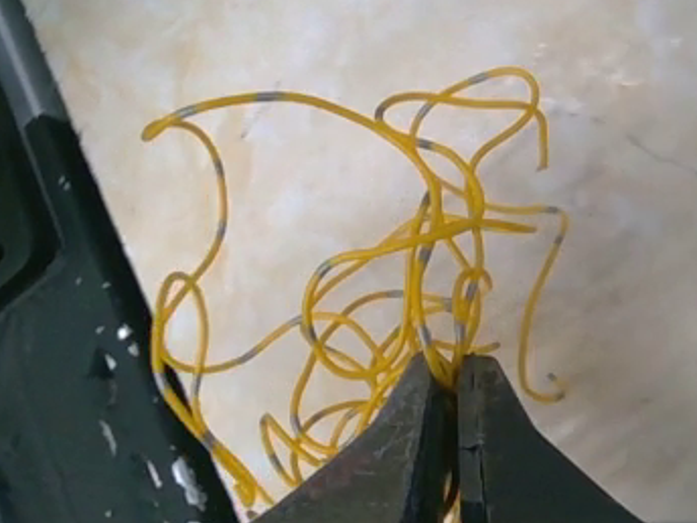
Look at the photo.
<question>Which of these is closer to the viewer: point [554, 467] or point [92, 78]?</question>
<answer>point [554, 467]</answer>
<question>Estimate the camera's range to point [606, 432]. (Unit: centimeters) A rough figure will do.</question>
<answer>19</answer>
<question>Checking: how far is point [606, 432] from point [169, 197] (centimeters)? A rough figure will do.</question>
<answer>14</answer>
<question>I'm trying to figure out how much farther back point [7, 183] is than point [693, 197]. Any idea (centimeters)? A rough figure will do.</question>
<answer>10</answer>
<question>What's the distance from my viewpoint to point [643, 272] (centimeters)? A rough figure will do.</question>
<answer>19</answer>
<question>What is the depth value of point [169, 197] (centimeters)? A rough figure will do.</question>
<answer>27</answer>
